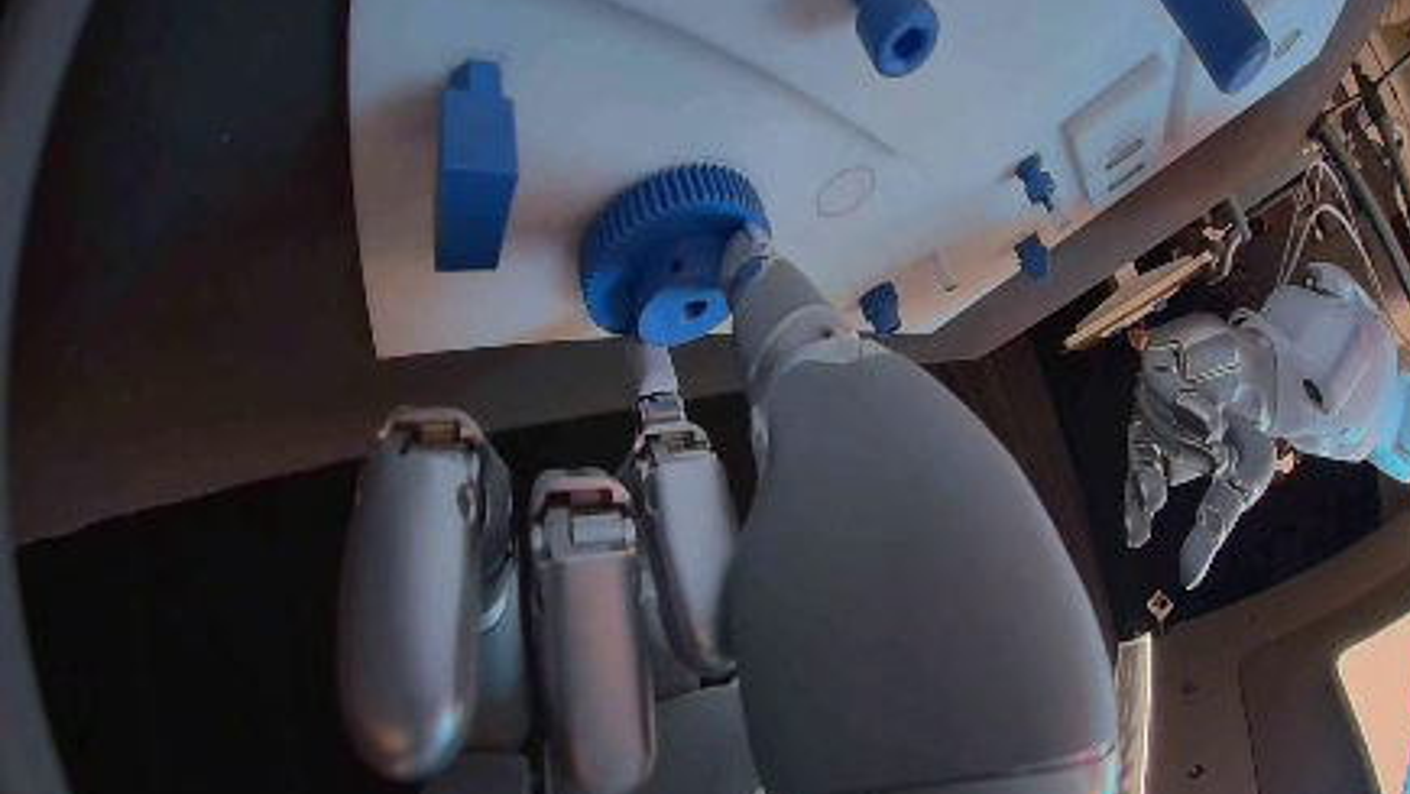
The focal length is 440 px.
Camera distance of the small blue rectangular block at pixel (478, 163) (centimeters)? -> 5.3 centimeters.
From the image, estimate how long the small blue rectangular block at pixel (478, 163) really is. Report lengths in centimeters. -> 3.1 centimeters.
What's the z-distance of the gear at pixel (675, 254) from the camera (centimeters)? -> 11.0 centimeters.
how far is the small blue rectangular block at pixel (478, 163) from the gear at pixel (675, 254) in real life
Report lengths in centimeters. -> 6.1 centimeters.
